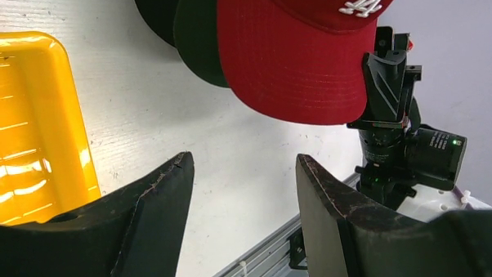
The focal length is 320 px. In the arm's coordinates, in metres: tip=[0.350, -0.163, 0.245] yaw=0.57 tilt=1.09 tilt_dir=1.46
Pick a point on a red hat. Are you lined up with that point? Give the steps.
Red hat: at (310, 24)
Where the gripper would land if lowered straight down: (88, 128)
Offset right in the picture ~ 0.107 m
Offset up in the picture ~ 0.080 m
Picture right, in the arm's axes = (cos(yaw), sin(yaw)) = (cos(0.57), sin(0.57)) = (0.842, 0.540)
Picture up, in the arm's axes = (-sin(yaw), cos(yaw)) = (-0.540, 0.842)
Move = offset right * picture right + offset up * picture up = 0.107 * (0.842, 0.540) + 0.080 * (-0.540, 0.842) = (0.047, 0.125) m
Goal = tip + move = (0.350, -0.163) + (0.047, 0.125) = (0.397, -0.038) m
Distance to move = sqrt(0.047**2 + 0.125**2) = 0.134 m
Lined up (within 0.02 m)? 0.134 >= 0.02, so no
